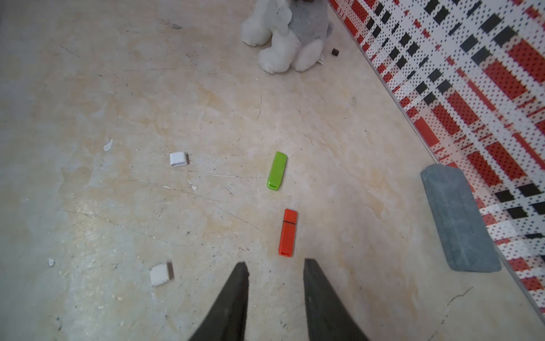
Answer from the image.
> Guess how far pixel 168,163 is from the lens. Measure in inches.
10
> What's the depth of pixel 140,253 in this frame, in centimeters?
21
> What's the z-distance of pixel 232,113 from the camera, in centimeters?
32
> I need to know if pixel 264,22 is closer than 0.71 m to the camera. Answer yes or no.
Yes
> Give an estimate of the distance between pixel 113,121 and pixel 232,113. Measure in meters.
0.16
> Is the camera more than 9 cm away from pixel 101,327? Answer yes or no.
Yes
